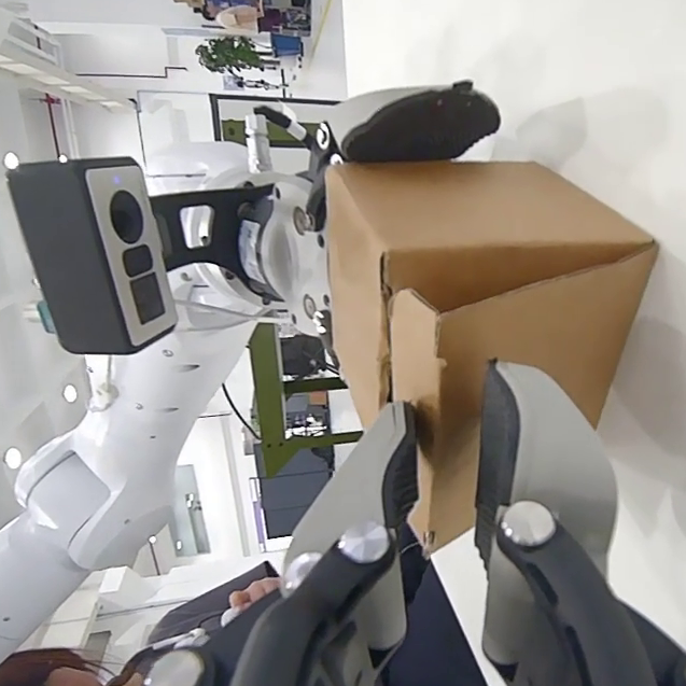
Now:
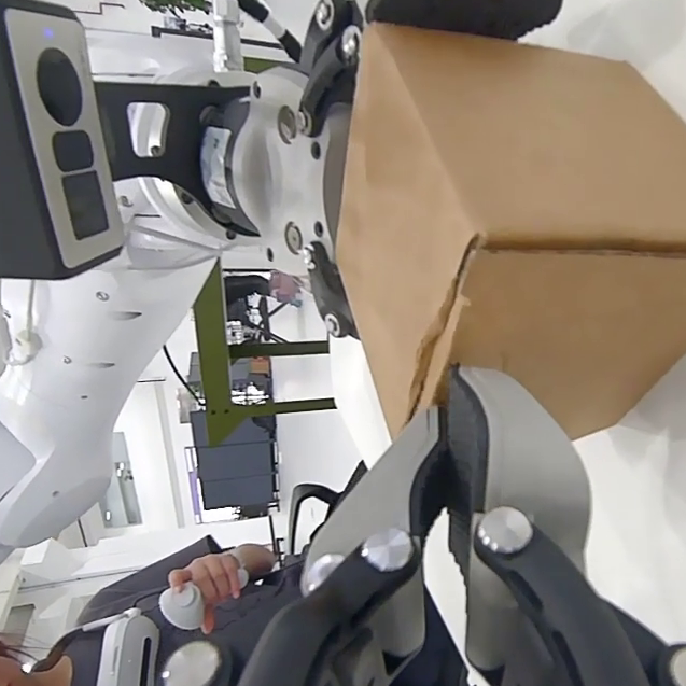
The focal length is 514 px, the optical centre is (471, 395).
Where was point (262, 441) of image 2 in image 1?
[320, 470]
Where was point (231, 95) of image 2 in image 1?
[261, 193]
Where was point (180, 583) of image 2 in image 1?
[239, 603]
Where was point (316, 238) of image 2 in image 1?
[324, 307]
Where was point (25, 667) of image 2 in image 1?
[102, 680]
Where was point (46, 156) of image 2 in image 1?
[118, 268]
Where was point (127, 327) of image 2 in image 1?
[188, 377]
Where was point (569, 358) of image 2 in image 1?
hidden
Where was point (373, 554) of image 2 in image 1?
moved
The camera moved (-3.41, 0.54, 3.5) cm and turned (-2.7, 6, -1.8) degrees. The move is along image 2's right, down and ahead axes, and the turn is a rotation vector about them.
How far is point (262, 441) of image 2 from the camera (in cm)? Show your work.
Same point in image 1: (320, 470)
Lens distortion: small
Without the rotation = (320, 470) rotated by (2.7, -6, 1.8) degrees = (258, 442)
Shift in x = 258 − 262 = -4 px, too small to triangulate
Depth ≈ 460.3 cm
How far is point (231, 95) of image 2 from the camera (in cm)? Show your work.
Same point in image 1: (261, 193)
Lens distortion: too large to triangulate
Depth ≈ 20.2 cm
